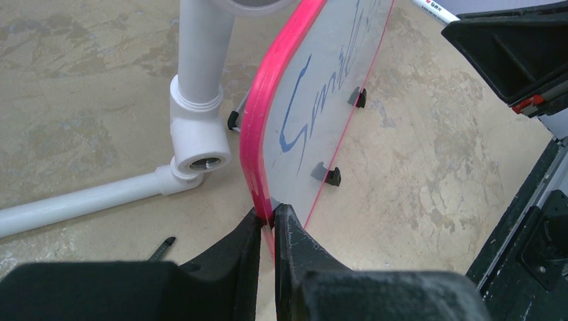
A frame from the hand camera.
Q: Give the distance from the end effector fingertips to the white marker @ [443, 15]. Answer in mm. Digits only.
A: 221
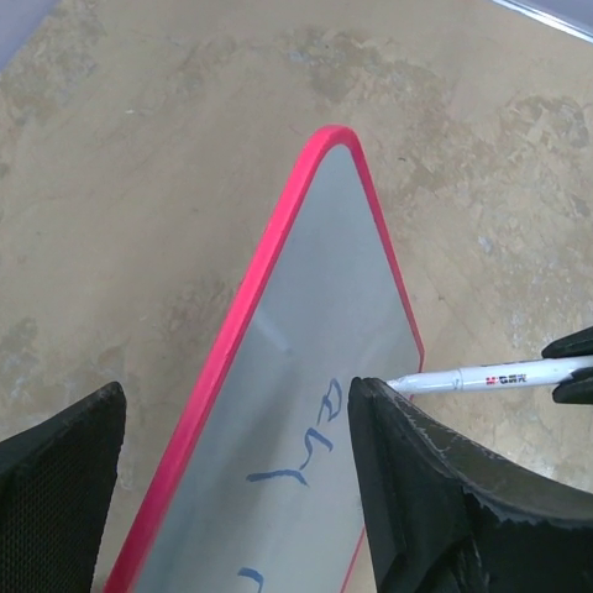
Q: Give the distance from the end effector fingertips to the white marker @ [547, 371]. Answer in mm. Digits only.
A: 124
